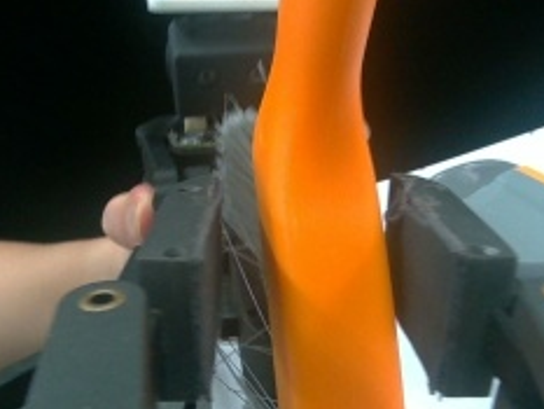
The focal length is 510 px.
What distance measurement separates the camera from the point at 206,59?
19.0 centimetres

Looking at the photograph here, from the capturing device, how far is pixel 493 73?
48.00 inches

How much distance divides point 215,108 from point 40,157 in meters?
0.96

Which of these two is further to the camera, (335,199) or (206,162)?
(206,162)

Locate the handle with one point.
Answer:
[323,232]

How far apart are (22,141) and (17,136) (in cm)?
1.2

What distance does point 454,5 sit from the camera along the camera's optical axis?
1136mm

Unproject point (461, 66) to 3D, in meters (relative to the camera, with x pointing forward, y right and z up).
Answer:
(1.194, 0.441, 0.320)

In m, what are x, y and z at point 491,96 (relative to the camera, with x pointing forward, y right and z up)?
(1.241, 0.532, 0.260)

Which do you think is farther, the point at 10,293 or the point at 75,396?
the point at 10,293

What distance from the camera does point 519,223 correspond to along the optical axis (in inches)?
16.02

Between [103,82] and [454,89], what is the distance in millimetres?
790

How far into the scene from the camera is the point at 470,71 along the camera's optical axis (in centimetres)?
120.4

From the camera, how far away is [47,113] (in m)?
1.01

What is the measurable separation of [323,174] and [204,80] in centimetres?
13.0

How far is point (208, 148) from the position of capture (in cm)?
19.5

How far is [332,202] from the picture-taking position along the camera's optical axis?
0.08 m

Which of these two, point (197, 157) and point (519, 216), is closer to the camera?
point (197, 157)
